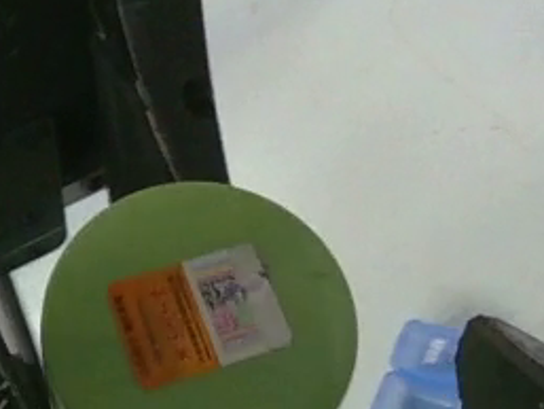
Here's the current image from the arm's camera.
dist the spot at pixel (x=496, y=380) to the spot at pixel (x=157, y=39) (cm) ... 10.0
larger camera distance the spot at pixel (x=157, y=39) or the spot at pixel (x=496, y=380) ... spot at pixel (x=157, y=39)
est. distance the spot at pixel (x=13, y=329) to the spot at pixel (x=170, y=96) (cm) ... 41.4
